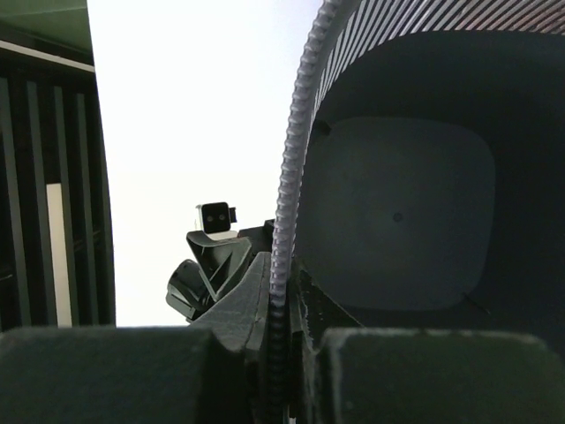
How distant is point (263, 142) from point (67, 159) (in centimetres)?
194.5

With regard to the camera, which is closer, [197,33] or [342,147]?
[342,147]

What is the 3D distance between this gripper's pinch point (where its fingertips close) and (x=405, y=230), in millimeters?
140

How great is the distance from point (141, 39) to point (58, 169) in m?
1.657

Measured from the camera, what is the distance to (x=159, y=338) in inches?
1.31

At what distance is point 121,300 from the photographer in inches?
40.00

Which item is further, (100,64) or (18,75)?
(18,75)

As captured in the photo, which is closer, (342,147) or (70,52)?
(342,147)

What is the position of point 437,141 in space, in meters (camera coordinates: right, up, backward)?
(0.102, 0.046, -0.252)

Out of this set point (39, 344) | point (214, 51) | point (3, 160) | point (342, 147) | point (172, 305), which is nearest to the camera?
point (39, 344)

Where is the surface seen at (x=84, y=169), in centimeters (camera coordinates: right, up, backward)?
(-123.2, 26.6, -236.2)

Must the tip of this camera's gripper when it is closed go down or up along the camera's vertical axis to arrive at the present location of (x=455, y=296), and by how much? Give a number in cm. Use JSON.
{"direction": "down", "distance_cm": 3.9}

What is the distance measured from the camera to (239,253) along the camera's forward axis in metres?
0.403

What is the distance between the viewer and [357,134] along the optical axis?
0.819 ft

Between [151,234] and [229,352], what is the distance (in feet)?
3.155

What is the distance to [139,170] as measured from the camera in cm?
92.6

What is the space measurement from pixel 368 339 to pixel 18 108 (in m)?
2.431

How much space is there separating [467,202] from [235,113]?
64.1cm

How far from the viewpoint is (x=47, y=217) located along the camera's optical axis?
2.136 metres

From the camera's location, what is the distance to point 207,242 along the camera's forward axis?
447 millimetres

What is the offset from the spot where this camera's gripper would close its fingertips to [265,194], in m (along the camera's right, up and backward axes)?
(-0.037, 0.057, -0.682)

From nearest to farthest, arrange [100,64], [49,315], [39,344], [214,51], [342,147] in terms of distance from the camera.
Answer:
[39,344] → [342,147] → [214,51] → [100,64] → [49,315]

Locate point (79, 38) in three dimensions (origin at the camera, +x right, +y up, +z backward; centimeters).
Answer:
(-101.0, 86.4, -189.3)

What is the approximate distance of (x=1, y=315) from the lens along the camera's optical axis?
202.0 centimetres

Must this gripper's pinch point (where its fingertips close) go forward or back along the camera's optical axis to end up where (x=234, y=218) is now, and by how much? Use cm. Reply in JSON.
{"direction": "forward", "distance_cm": 39.0}

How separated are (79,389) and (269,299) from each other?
0.069 metres

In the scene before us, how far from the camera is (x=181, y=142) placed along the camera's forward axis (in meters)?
0.875
